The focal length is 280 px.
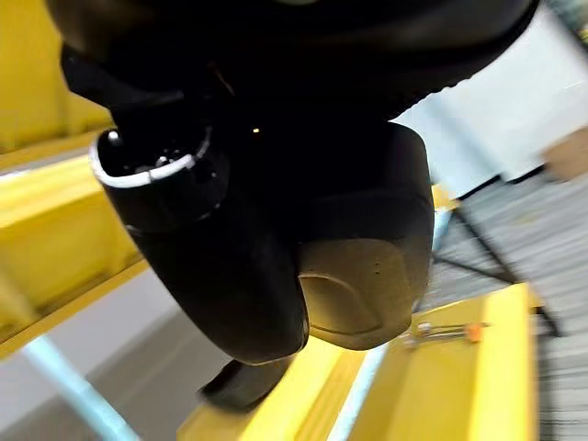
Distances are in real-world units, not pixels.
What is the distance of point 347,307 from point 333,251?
0.095ft

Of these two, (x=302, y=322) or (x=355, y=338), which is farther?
(x=355, y=338)

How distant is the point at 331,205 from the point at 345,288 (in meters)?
0.032

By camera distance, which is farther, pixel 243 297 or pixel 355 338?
pixel 355 338

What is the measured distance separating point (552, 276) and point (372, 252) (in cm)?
129.9

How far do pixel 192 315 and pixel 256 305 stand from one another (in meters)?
0.018

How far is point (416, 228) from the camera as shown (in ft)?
0.250

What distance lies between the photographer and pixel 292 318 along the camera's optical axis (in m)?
0.077

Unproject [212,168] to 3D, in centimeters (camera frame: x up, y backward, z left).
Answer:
(1.1, -5.2, 1.5)

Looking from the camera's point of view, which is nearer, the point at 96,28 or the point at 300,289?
the point at 96,28

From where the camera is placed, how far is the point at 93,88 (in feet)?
0.168

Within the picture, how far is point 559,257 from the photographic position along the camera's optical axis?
1024 millimetres

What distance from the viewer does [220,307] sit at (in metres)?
0.070

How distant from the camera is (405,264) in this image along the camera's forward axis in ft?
0.266

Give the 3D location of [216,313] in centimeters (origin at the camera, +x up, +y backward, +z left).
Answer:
(-2.2, -7.1, 1.9)

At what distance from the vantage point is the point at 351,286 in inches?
3.40

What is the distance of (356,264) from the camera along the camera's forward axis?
7.9cm

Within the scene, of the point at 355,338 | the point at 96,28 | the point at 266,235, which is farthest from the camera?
the point at 355,338

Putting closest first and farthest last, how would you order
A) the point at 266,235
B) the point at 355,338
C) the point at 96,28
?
the point at 96,28
the point at 266,235
the point at 355,338

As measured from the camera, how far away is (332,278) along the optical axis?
84mm

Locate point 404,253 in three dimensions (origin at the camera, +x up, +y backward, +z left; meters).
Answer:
(-0.007, -0.078, -0.032)

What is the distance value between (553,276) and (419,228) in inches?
50.74

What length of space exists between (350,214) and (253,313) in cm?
3.6
